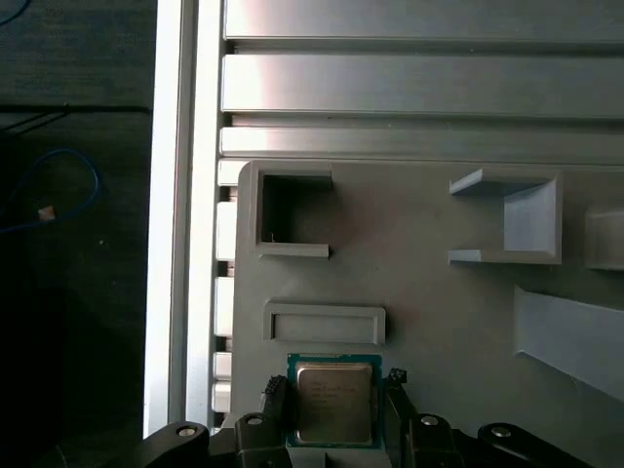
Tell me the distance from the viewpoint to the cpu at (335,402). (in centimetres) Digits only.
15.0
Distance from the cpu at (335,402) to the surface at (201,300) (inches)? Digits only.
3.7
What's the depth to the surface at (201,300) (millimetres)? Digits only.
207
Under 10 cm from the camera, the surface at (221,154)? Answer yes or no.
No
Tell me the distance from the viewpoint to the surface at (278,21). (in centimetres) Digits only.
20.8
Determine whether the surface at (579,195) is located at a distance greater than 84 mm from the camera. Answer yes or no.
Yes
